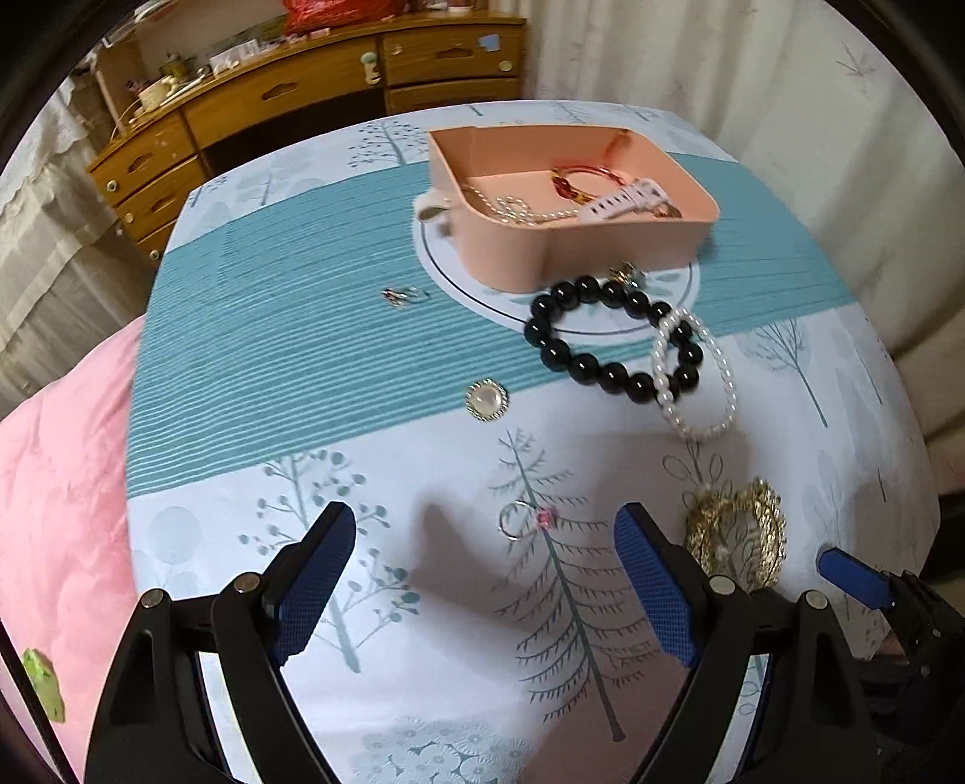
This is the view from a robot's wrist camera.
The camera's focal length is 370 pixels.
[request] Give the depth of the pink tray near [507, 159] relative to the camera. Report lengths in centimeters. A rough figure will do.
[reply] 24cm
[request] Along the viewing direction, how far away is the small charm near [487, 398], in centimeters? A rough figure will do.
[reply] 18cm
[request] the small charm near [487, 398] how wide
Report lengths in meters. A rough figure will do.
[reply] 0.02m
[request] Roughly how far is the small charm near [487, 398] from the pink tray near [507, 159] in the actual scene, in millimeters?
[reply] 199mm
